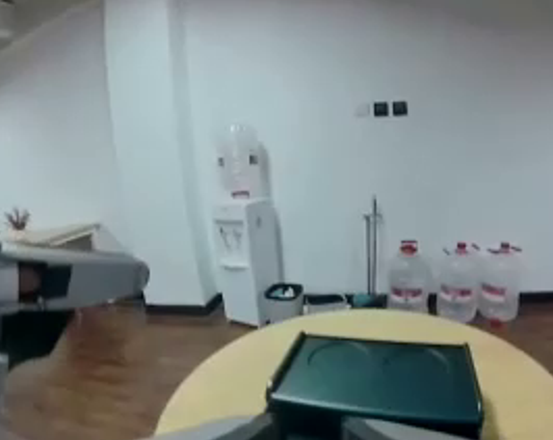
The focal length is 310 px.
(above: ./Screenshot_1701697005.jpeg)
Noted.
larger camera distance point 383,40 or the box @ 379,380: point 383,40
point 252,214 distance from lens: 1.75 m
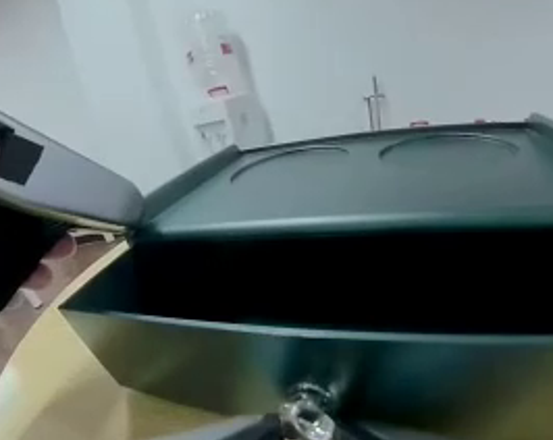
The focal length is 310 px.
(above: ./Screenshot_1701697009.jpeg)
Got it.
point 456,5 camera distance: 1.31 m
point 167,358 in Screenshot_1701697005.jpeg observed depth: 1.60 m
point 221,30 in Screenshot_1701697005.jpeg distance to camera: 1.85 m
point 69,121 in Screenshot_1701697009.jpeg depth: 2.02 m
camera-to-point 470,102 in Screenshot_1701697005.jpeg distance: 1.60 m
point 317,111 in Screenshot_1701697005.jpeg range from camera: 1.82 m
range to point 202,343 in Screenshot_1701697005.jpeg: 1.71 m
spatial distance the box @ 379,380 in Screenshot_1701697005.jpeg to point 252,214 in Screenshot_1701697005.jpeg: 1.48 m
